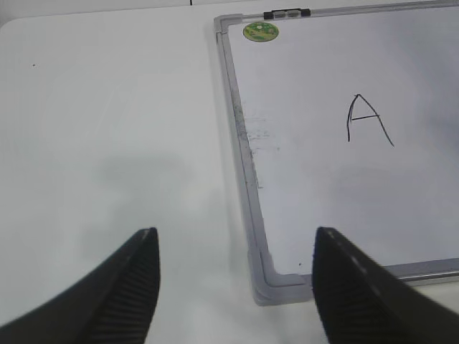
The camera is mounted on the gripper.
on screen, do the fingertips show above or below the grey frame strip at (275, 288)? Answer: Above.
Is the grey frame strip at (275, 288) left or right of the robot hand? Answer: Right.
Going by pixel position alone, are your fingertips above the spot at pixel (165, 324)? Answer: Yes.
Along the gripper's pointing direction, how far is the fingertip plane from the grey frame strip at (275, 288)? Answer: 139 mm.
